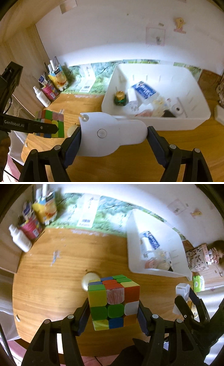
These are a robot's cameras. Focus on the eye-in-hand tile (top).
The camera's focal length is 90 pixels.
Please report the distance between the lens and the white spray bottle at (41,96). A rough figure will do. Don't use digits.
thirty-eight centimetres
Please report the distance between the lens and the pink packet at (50,91). A rough figure will do. Don't use digits.
forty-two centimetres
Please report the distance between the lens and the spot at (122,29). A rough figure will do. Don't use digits.
twenty-nine centimetres
Please report the distance between the lens and the spot at (136,168). A rough figure will do. Don't use digits.
seventeen centimetres
Please report the distance between the lens and the white plastic bin at (167,124). A rough figure will do. Don't use digits.
twenty centimetres
Please report the distance between the lens and the yellow juice carton at (59,78). A rough figure will do. Don't use digits.
forty-three centimetres
